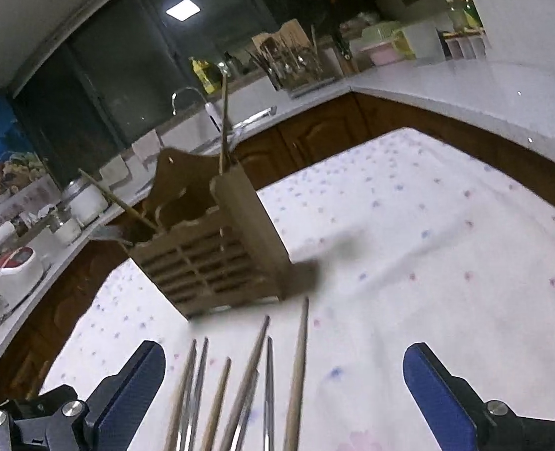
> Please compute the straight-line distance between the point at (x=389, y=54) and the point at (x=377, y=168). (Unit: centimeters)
121.0 centimeters
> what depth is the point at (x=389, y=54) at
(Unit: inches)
50.9 inches
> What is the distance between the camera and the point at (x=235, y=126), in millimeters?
1699 millimeters
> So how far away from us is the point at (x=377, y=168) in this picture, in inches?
18.0 inches
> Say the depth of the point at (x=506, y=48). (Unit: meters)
0.499 meters
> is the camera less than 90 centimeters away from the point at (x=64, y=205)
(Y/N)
N
